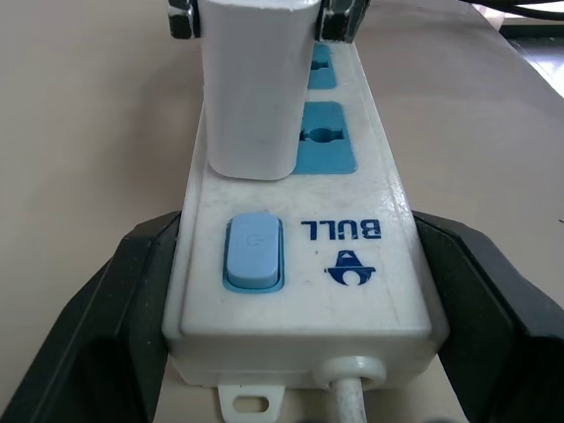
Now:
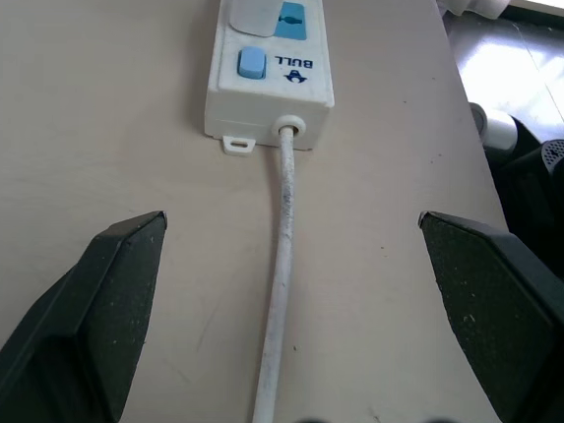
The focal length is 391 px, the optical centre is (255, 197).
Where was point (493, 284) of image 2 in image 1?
on the gripper
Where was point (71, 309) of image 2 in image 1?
on the gripper
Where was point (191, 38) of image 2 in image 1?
[182, 192]
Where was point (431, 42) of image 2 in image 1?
[542, 109]
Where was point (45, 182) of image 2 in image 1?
out of view
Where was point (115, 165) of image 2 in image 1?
out of view
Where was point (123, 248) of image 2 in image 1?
on the gripper
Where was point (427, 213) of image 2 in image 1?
on the gripper
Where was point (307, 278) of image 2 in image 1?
out of view
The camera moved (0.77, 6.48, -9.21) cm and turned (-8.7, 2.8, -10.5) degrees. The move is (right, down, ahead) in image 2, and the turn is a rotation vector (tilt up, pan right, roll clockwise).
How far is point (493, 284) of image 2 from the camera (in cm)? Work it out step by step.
Same point in image 1: it moves with the camera, so can't triangulate
Depth ≈ 7.2 cm
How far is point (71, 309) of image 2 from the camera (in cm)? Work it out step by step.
Same point in image 1: it moves with the camera, so can't triangulate
Depth ≈ 6.1 cm
